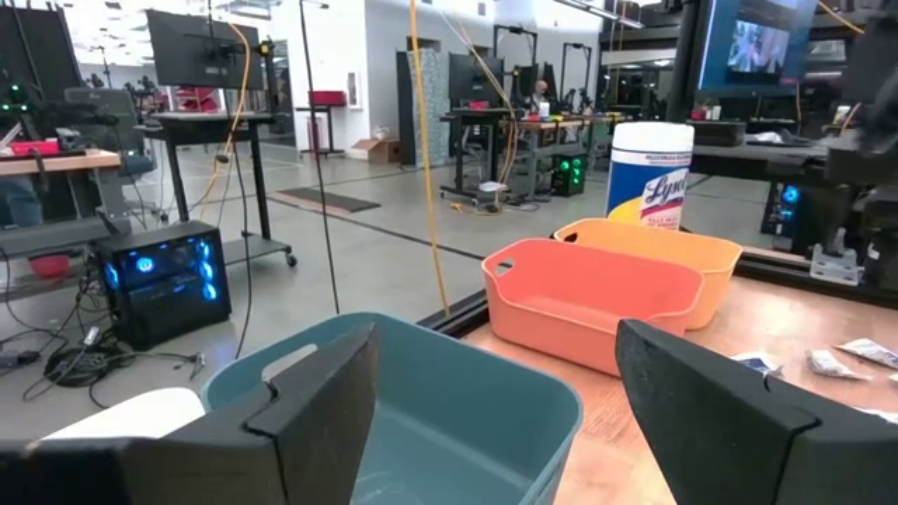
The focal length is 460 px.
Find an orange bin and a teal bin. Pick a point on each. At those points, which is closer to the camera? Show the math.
Orange bin: pixel (571, 288), depth ≈ 55.7 cm
Teal bin: pixel (474, 425), depth ≈ 32.0 cm
Compare the depths: 32.0 < 55.7
Closer: teal bin
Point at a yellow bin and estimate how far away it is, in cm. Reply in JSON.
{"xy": [709, 254], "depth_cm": 57.6}
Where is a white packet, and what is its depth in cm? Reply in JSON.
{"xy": [824, 365], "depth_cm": 44.4}
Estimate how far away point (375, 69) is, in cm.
492.9
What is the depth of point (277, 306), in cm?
214.1
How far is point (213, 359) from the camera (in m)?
1.742
